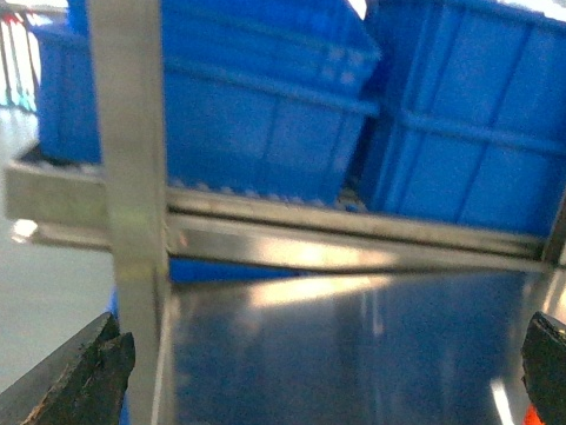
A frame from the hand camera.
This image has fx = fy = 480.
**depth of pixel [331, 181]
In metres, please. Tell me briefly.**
Roughly 0.734m from the viewpoint.

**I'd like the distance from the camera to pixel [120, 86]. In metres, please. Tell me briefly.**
Around 0.486m.

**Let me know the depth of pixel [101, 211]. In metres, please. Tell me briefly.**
Somewhere near 0.590m.

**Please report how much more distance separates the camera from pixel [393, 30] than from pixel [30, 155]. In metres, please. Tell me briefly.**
About 0.100m further away.

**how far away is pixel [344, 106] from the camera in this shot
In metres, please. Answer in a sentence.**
The depth is 0.677m.

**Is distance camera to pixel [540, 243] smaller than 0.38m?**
No

